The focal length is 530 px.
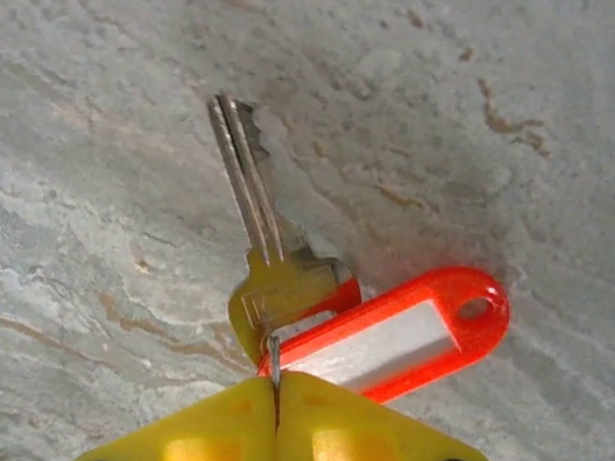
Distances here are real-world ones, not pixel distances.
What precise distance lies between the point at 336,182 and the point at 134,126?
3.9cm

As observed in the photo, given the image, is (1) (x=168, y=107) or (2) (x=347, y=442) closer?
(2) (x=347, y=442)

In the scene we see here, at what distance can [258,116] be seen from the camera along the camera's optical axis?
0.092 m

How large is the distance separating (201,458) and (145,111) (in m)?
0.060

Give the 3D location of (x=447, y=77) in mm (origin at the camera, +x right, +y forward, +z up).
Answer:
(22, 84, 24)

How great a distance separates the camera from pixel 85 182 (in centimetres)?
10.5

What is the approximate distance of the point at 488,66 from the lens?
0.271ft

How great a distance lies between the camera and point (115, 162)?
0.333 feet

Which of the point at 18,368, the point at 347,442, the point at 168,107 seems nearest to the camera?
the point at 347,442

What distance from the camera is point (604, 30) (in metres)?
0.078

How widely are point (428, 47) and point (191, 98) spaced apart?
0.135 ft

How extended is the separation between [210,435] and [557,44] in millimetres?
75

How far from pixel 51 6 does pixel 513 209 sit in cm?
8.8

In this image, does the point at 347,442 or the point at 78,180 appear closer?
the point at 347,442

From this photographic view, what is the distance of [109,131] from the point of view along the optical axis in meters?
0.099

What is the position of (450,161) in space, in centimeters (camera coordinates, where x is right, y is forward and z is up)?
(2.4, 9.0, 1.2)

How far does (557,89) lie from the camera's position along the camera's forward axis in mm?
82

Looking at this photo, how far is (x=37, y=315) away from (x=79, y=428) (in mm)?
35

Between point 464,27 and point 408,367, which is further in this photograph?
point 408,367

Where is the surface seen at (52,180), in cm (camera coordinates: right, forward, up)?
(-5.3, 10.6, 1.0)

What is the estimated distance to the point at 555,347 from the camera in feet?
0.333

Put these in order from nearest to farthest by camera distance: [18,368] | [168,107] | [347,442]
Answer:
1. [347,442]
2. [168,107]
3. [18,368]

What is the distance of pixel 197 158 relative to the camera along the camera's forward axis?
0.322 ft
